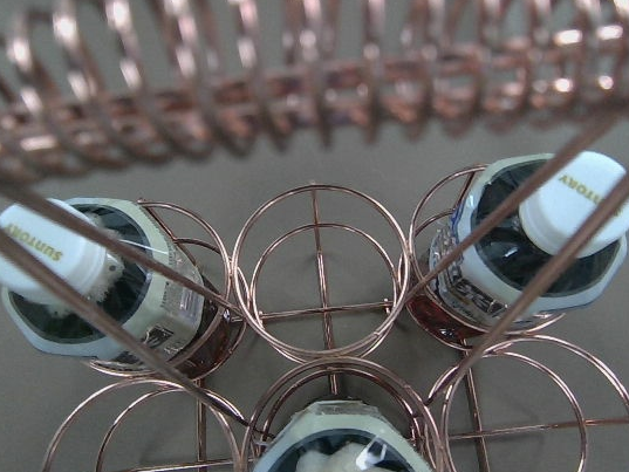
Which is nearer in depth, the surface at (492,173) or the surface at (436,361)?
surface at (492,173)
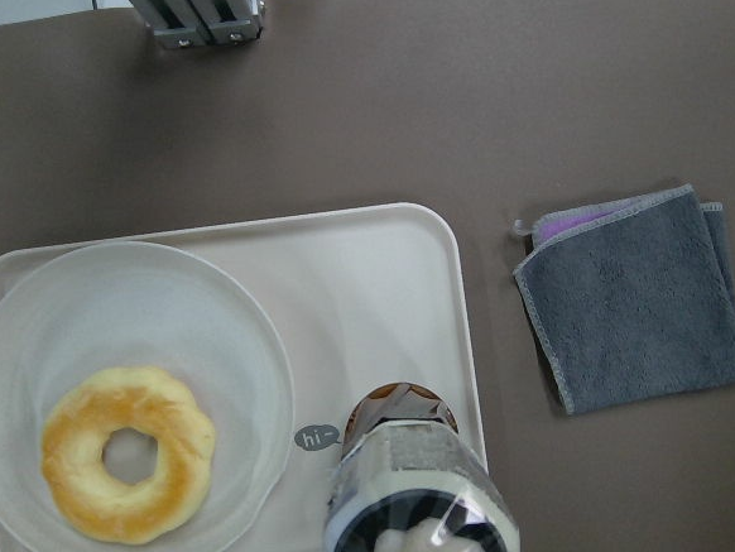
Which is nearer in depth, the surface at (311,134) or the surface at (416,460)?
surface at (416,460)
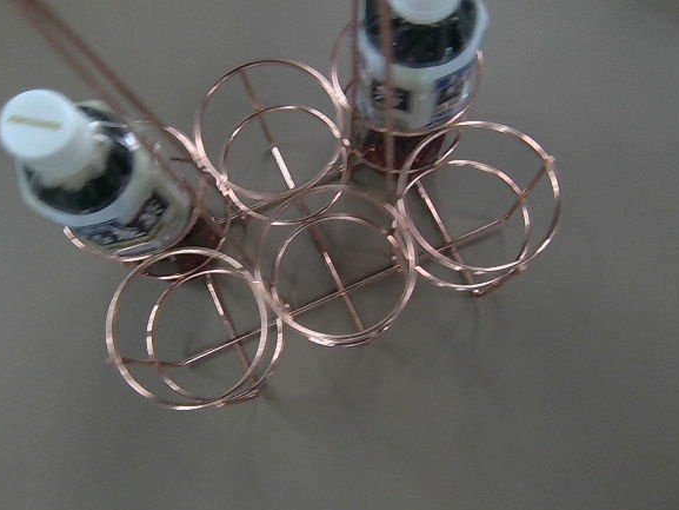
Which is nearer in depth, the surface at (590,272) or the surface at (165,203)?
surface at (165,203)
